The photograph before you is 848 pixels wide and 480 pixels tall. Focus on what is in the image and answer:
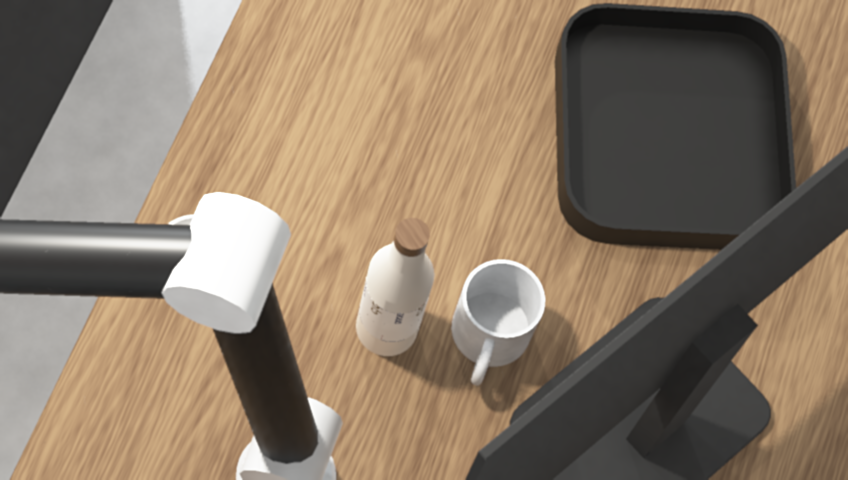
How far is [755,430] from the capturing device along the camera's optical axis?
1950mm

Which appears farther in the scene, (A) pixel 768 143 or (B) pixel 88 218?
(B) pixel 88 218

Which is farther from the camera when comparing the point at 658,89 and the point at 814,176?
the point at 658,89

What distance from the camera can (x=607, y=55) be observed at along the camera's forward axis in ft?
6.894

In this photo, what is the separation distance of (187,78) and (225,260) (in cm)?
155.3

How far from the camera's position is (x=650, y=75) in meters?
2.098

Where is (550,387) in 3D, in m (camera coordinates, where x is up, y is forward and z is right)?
(-0.142, 1.943, 0.122)

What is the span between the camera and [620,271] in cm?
201.0

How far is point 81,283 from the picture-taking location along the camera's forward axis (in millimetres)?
1432

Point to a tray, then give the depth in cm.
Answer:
[670,124], 207.8 cm

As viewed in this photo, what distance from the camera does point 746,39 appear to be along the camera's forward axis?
212.8 centimetres

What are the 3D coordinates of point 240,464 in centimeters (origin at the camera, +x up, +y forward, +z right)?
(-20.6, 185.4, -16.8)

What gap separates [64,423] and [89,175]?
3.311 ft

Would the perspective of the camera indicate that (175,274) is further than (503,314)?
No

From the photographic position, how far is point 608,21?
210.9 cm

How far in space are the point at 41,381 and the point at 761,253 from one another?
4.629ft

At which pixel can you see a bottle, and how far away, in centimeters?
(396, 291), 180.9 centimeters

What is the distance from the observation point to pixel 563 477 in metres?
1.909

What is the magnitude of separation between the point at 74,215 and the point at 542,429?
58.98 inches
